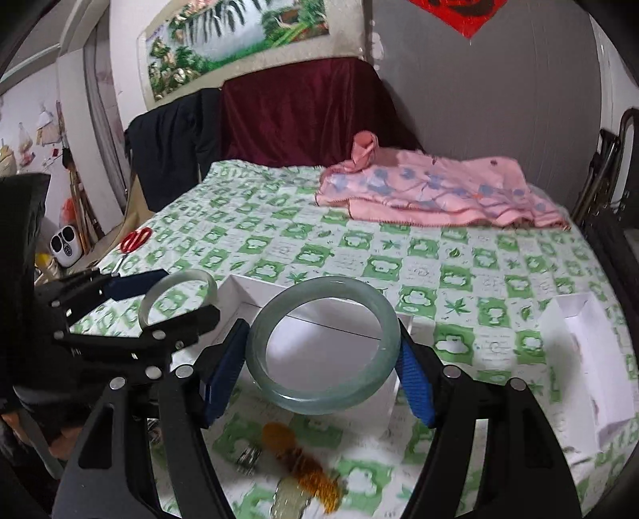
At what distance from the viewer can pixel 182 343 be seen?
11.4 cm

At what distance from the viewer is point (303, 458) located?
0.13 meters

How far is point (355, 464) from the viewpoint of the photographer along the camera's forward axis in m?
0.13

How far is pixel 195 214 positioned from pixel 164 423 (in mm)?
503

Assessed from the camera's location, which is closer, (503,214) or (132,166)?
(503,214)

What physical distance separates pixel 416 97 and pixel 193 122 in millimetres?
762

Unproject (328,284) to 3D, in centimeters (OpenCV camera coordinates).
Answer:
(0.6, 1.1, 12.6)

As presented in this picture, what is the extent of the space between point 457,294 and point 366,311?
0.13m

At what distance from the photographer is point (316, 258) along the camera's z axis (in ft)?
1.06

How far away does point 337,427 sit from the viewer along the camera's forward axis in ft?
0.52

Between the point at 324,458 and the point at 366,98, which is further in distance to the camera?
the point at 366,98

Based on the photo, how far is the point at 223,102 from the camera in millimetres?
567

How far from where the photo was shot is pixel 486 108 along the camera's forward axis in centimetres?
45.8

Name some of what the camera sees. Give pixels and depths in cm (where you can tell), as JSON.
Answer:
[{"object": "low white cardboard box", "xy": [243, 298], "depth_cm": 25.9}, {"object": "amber bead strand", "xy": [303, 463]}, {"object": "small silver ring", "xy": [248, 458]}, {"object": "pale pendant", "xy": [289, 498]}]

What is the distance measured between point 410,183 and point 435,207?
0.296ft

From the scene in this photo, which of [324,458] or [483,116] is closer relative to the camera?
[324,458]

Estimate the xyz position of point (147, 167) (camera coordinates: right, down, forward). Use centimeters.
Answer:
(-71.2, -39.9, 79.8)

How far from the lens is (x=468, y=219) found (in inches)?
12.97
